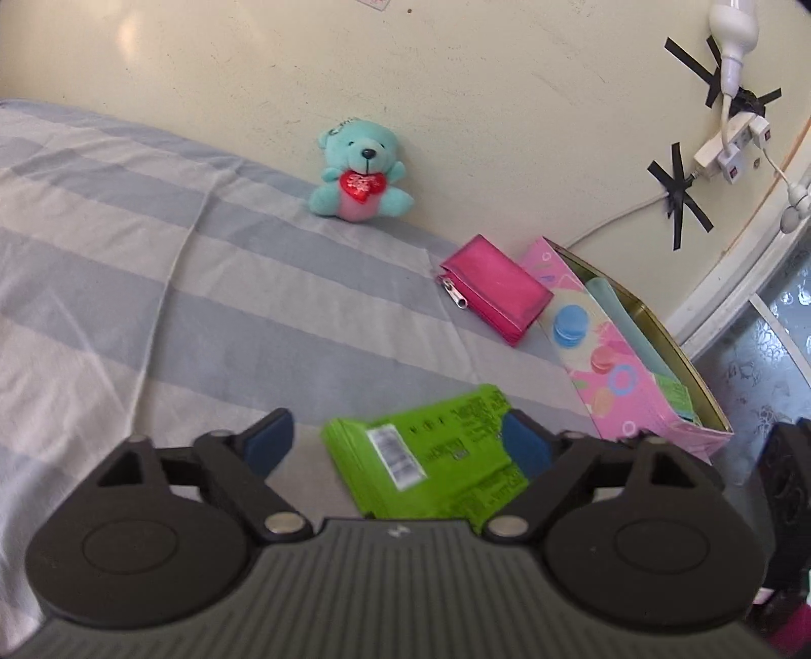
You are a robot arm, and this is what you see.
What is the true length of the pink pouch seen at column 480, row 278, not its size in pixels, in mm? Roughly is fine. Tell me briefly. Roughly 98mm at its longest.
Kindly provide the distance between the pink box seen at column 621, row 394 and the pink pouch seen at column 480, row 278. (in mm) Roughly is fine. Tell me briefly. Around 172mm.
Find the distance between the teal plush bear seen at column 361, row 170 and the camera. (in mm) Roughly is fine. Tell me briefly. 320mm.
